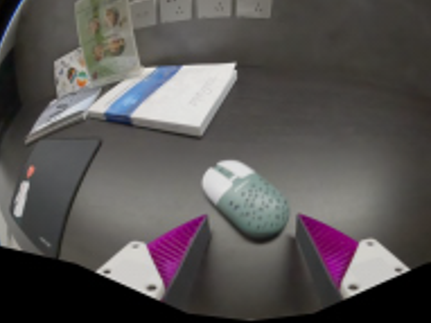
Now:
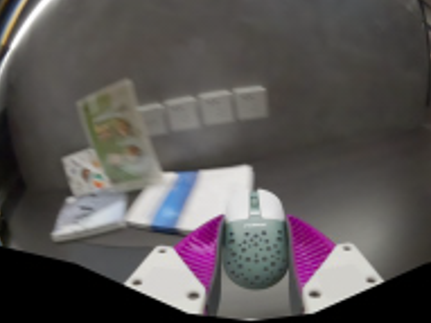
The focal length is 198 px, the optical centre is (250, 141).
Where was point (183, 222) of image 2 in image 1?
[141, 111]
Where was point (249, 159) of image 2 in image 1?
[242, 64]
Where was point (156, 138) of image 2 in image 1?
[144, 31]
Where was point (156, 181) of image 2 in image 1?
[134, 75]
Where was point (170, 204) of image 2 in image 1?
[135, 94]
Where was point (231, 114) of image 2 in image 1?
[229, 9]
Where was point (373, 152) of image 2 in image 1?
[387, 96]
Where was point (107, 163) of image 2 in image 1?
[90, 59]
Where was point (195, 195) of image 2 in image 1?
[164, 85]
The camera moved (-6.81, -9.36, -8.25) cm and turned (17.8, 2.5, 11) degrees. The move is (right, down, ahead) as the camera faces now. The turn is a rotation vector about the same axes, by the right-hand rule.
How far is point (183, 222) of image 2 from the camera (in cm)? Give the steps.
Match in image 1: (141, 111)
Lens distortion: too large to triangulate
Depth by eye: about 38.2 cm
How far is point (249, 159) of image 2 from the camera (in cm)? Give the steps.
Match in image 1: (242, 64)
Lens distortion: too large to triangulate
Depth by eye: about 64.9 cm
